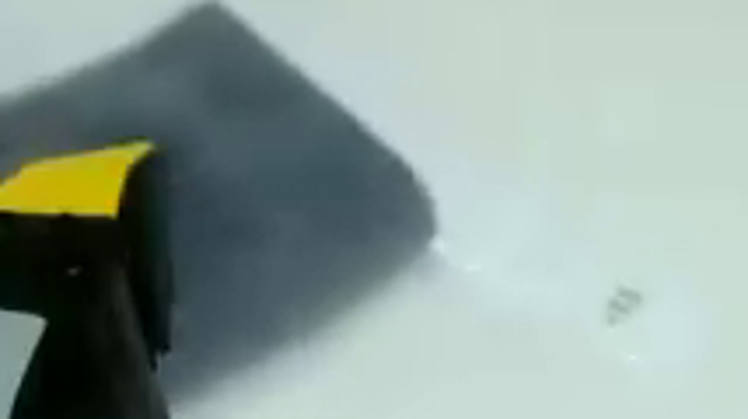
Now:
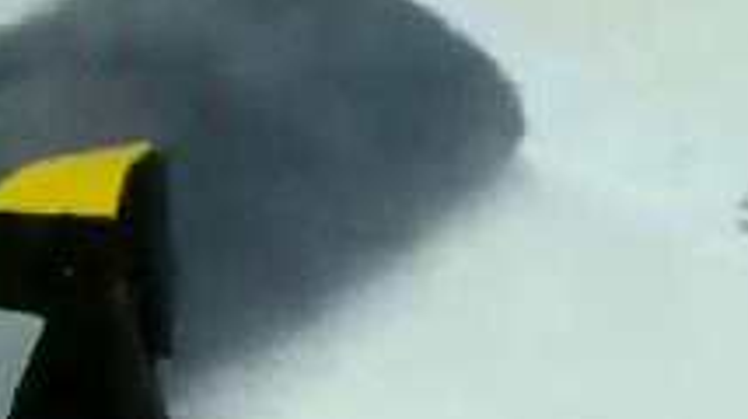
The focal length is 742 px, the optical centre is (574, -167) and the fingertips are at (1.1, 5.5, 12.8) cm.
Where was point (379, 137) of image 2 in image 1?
[316, 222]
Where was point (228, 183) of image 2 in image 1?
[201, 251]
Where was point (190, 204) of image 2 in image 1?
[183, 220]
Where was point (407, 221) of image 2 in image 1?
[336, 299]
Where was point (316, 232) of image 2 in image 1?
[265, 294]
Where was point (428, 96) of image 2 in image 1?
[357, 192]
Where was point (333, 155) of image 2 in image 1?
[278, 232]
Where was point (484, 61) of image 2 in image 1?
[404, 170]
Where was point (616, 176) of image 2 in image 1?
[513, 275]
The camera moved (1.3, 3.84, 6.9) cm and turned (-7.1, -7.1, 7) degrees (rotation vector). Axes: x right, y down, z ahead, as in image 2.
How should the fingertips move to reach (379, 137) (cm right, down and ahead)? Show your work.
Same point in image 1: (316, 222)
Lens distortion: too large to triangulate
Estimated depth: about 22.4 cm
Right of the camera: about -6.4 cm
Down from the camera: about 10.0 cm
From the fingertips = (right, down, depth) - fingertips = (-6.4, 10.0, 22.4) - (1.1, 5.5, 12.8) = (-7.5, 4.5, 9.6) cm
Would the fingertips close on that exact spot? no
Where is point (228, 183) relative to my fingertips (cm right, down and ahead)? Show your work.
Same point in image 1: (201, 251)
Lens distortion: too large to triangulate
Estimated depth: about 19.4 cm
Right of the camera: about -10.7 cm
Down from the camera: about 10.9 cm
From the fingertips = (right, down, depth) - fingertips = (-10.7, 10.9, 19.4) - (1.1, 5.5, 12.8) = (-11.8, 5.4, 6.6) cm
Would the fingertips close on that exact spot? no
